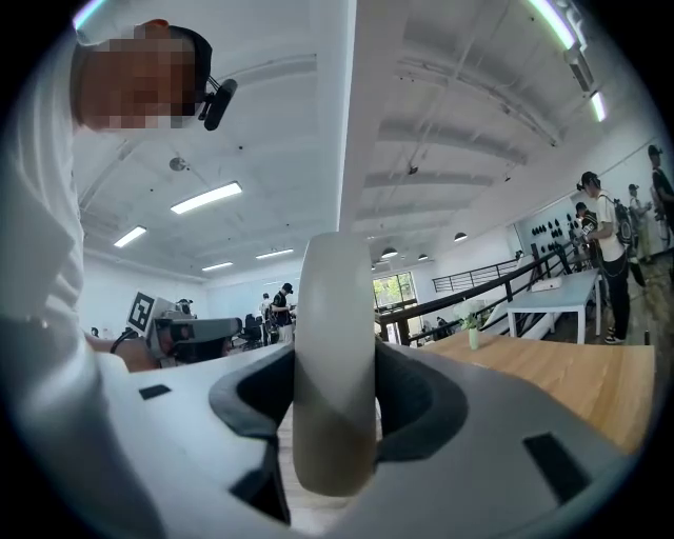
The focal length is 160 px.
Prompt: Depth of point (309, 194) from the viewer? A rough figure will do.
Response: Approximately 3.6 m

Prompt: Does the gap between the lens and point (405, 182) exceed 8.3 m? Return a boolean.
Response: False

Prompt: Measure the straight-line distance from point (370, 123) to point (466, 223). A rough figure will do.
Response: Approximately 7.1 m

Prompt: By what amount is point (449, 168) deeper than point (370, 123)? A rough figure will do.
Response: Approximately 2.6 m

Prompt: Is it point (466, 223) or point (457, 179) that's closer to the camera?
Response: Point (457, 179)

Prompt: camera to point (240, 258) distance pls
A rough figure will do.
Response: Approximately 5.9 m

